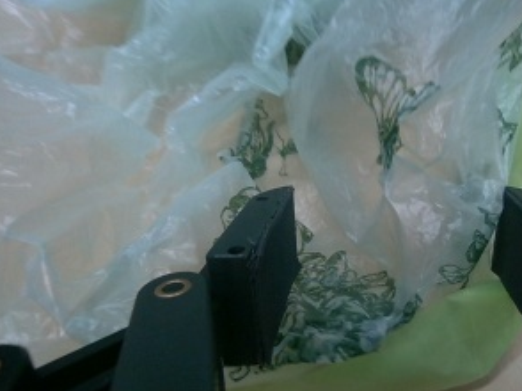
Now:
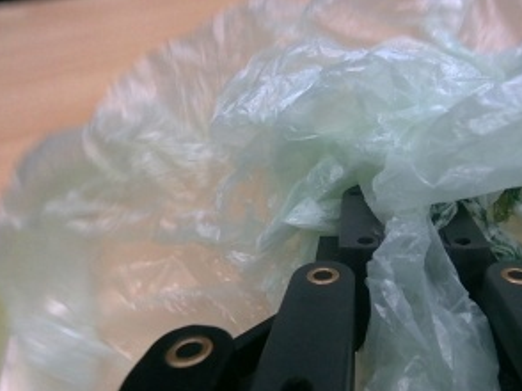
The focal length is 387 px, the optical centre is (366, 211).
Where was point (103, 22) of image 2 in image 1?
out of view
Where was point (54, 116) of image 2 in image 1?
out of view
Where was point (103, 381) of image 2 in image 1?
out of view
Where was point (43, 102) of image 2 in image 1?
out of view
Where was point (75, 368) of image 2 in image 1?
out of view
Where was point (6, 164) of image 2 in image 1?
out of view
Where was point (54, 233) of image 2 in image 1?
out of view
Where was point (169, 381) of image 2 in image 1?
on the gripper
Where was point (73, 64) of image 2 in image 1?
out of view
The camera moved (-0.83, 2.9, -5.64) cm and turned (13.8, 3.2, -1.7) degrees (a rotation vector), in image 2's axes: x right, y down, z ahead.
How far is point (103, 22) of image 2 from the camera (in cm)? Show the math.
Match in image 1: out of view, so can't triangulate
Depth ≈ 30.8 cm
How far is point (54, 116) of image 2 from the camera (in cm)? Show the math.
Match in image 1: out of view, so can't triangulate
Depth ≈ 22.7 cm
